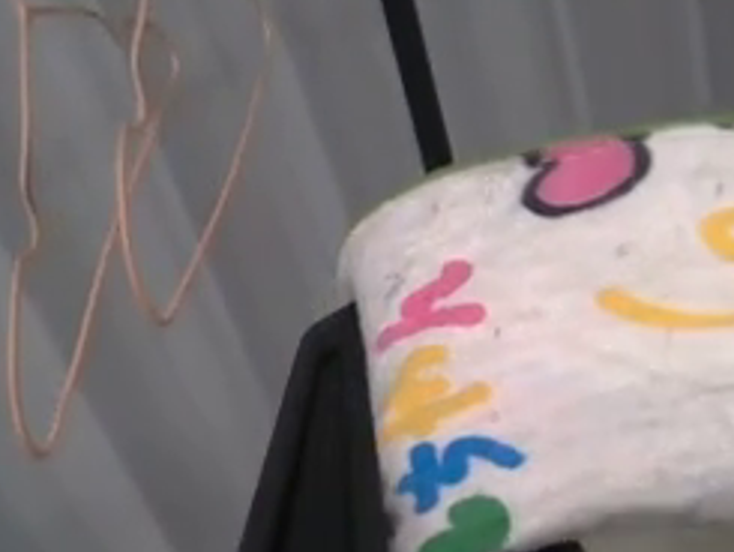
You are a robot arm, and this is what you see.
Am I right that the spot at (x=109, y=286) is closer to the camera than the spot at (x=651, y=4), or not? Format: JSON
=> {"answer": true}
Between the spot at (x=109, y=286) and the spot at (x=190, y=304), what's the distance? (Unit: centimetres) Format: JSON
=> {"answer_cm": 10}
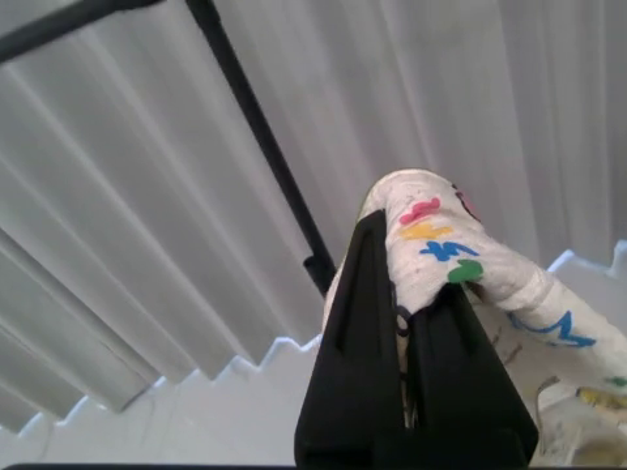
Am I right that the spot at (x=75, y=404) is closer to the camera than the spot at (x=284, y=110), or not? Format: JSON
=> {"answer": false}
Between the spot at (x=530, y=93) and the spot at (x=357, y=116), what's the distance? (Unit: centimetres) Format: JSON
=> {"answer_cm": 44}
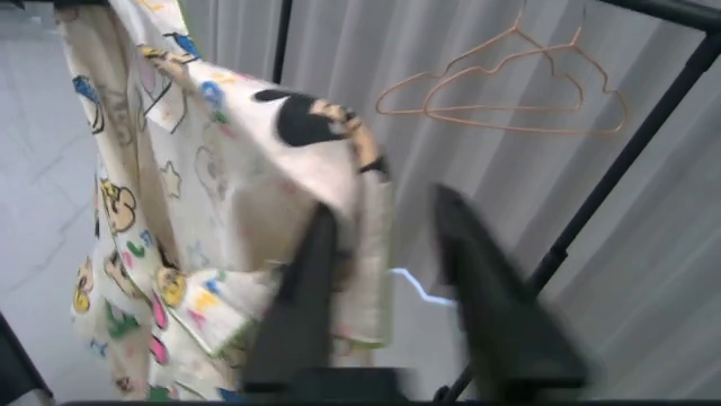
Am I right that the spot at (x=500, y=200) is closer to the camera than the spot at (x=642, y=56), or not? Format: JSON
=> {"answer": false}
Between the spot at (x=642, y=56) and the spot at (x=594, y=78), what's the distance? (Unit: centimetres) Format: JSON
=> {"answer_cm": 11}
